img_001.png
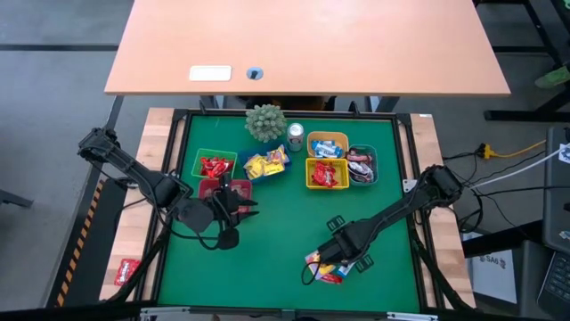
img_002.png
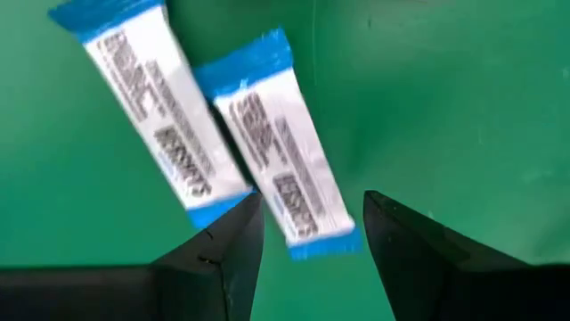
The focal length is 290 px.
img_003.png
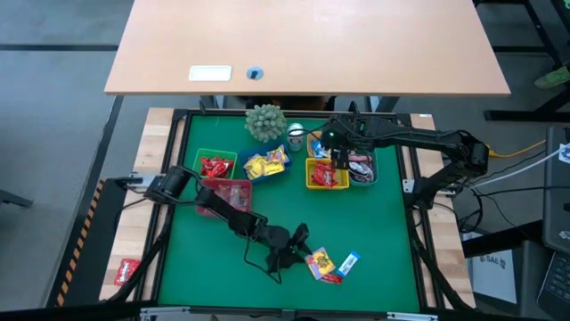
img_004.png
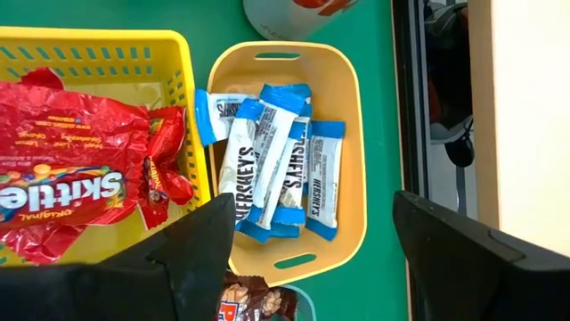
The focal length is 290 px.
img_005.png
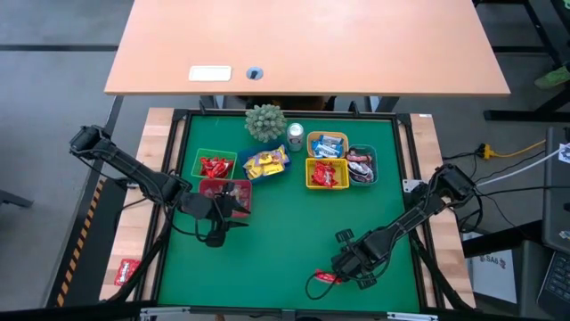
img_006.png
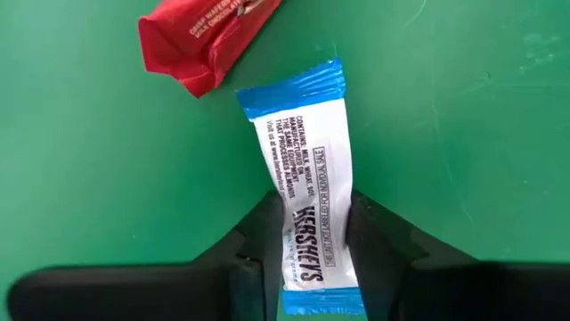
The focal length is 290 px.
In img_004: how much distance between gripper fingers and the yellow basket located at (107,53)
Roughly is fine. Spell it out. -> One hundred forty-two millimetres.
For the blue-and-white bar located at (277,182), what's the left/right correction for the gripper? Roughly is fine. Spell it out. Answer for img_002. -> Thirteen millimetres to the left.
